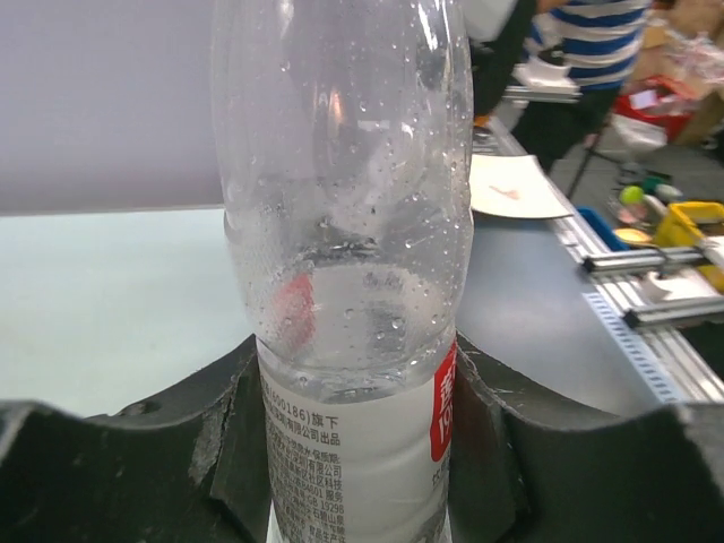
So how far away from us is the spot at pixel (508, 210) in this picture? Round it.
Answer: 85 centimeters.
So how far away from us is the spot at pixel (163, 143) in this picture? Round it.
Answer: 72 centimeters.
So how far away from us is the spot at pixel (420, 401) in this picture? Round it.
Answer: 9 centimeters.
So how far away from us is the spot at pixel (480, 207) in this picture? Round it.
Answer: 84 centimeters.
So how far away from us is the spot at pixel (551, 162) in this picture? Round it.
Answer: 147 centimeters.
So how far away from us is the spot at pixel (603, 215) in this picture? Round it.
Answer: 243 centimeters.
